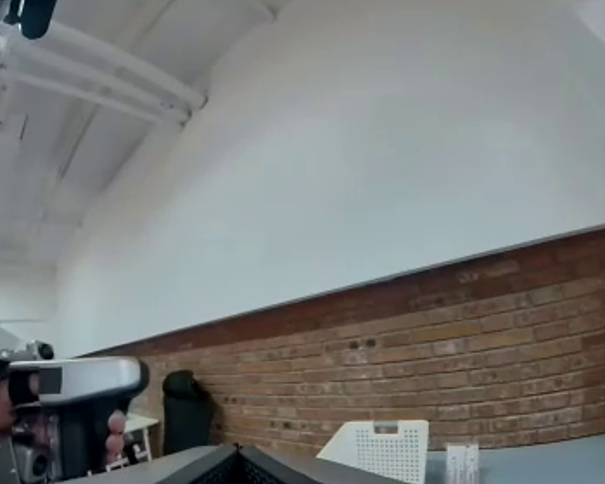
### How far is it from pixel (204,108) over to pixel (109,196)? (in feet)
4.7

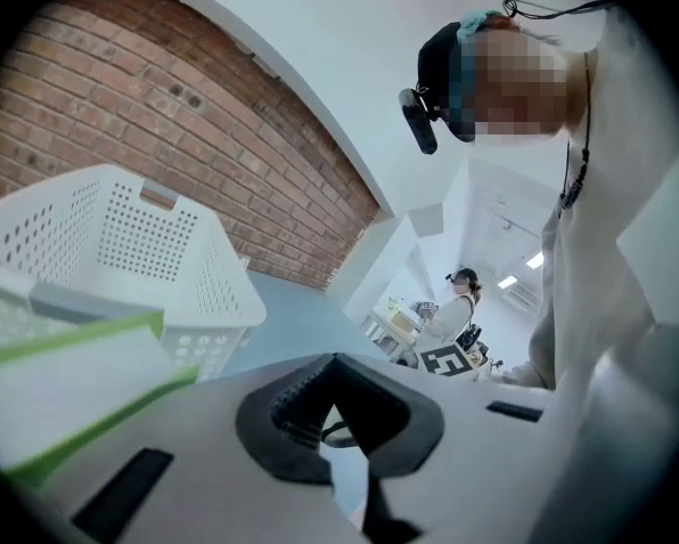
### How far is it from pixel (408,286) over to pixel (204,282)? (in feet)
8.5

